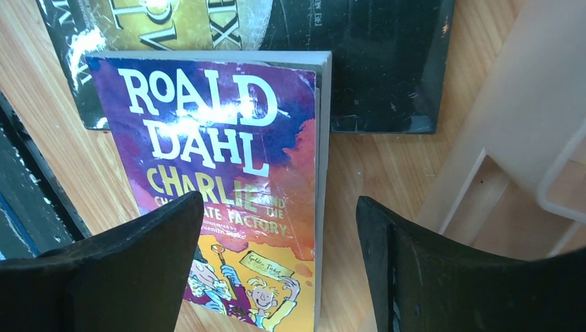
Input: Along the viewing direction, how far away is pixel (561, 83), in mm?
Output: About 86 millimetres.
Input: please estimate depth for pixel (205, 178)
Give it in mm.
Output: About 170 millimetres.
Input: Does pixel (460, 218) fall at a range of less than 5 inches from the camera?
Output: No.
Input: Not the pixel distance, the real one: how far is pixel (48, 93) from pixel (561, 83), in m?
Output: About 0.32 metres.
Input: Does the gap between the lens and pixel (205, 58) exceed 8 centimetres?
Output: Yes.
